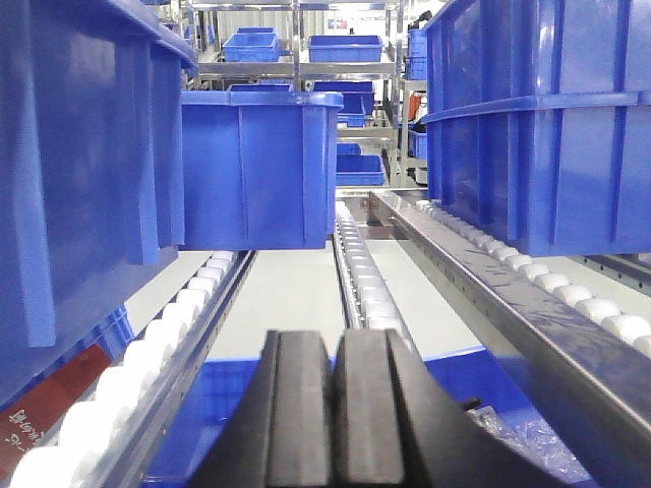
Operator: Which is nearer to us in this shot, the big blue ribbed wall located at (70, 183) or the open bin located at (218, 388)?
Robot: the big blue ribbed wall
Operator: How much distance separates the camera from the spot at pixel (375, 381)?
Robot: 3.6 inches
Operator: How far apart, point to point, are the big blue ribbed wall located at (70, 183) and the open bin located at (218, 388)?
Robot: 26.7 inches
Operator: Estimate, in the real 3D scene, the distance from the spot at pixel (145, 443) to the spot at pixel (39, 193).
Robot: 5.4 inches
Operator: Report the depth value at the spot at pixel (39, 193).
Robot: 8.4 inches
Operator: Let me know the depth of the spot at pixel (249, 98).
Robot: 20.3 inches
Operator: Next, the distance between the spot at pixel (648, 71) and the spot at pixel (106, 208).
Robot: 20.3 inches
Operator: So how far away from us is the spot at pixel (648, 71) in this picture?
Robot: 19.8 inches
